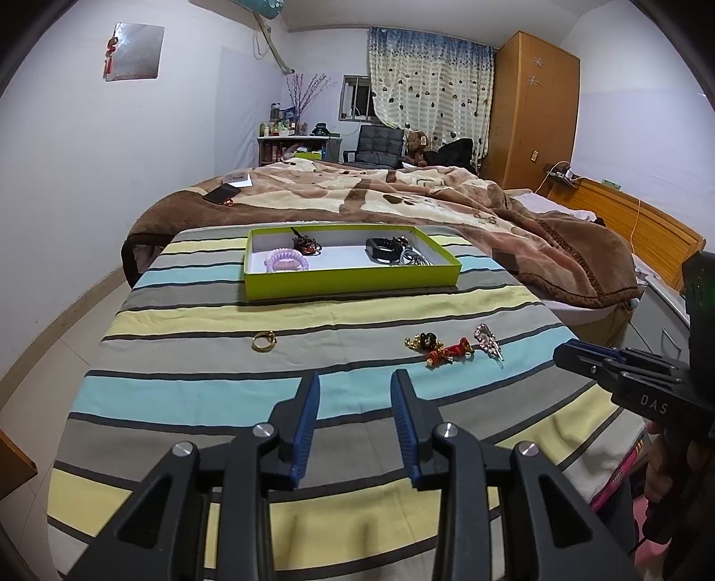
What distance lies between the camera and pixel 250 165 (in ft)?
7.329

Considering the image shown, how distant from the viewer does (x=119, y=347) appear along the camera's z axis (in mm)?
199

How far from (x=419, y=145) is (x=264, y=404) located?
2.661 metres

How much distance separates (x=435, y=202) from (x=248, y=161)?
1951 mm

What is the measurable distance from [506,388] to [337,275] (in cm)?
21.0

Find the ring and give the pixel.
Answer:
[264, 341]

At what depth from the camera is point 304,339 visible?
0.250 metres

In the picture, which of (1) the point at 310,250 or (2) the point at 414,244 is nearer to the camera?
(1) the point at 310,250

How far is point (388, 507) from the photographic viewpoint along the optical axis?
0.425 feet

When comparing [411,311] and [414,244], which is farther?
[414,244]

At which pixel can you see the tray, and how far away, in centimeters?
(353, 278), 31.1 centimeters

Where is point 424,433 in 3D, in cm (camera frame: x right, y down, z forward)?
(2.2, 3.9, 7.6)

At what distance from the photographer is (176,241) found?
0.409 m

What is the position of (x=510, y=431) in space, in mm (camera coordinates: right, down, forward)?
(124, 98, 175)

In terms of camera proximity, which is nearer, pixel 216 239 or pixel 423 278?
pixel 423 278

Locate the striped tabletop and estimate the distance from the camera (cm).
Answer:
[201,389], 18.7 cm

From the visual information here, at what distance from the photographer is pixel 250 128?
2018 mm

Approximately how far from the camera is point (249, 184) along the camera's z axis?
0.945 m

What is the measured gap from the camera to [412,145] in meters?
2.235

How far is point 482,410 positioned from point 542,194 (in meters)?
2.157
